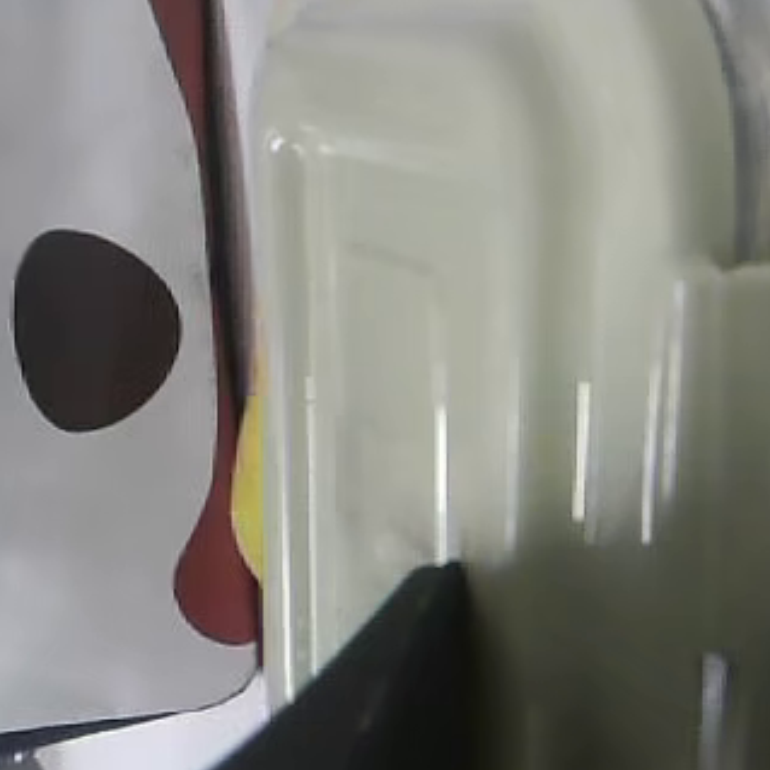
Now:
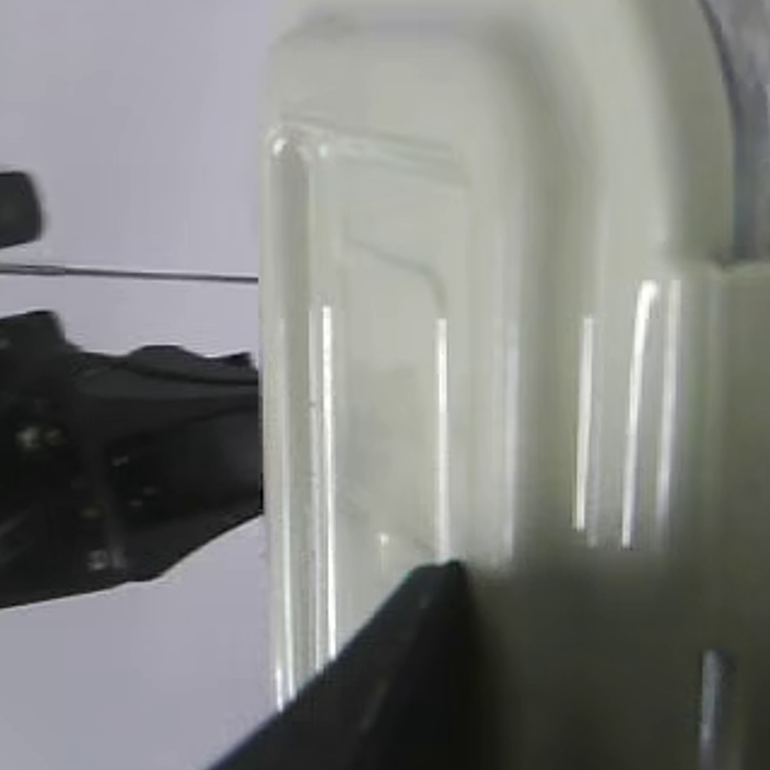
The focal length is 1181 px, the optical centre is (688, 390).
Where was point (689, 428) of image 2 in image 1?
moved
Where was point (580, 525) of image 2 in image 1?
moved
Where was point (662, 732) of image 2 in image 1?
moved
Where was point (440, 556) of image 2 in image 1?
moved
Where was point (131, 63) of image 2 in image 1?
out of view
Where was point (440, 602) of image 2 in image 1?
on the gripper
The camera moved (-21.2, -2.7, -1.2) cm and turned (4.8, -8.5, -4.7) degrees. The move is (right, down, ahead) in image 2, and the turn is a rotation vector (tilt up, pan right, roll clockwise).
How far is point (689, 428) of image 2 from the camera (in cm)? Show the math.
In image 1: it moved, so can't triangulate
Depth by eye ≈ 8.9 cm
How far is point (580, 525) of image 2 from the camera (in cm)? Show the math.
In image 1: it moved, so can't triangulate
Depth by eye ≈ 9.5 cm
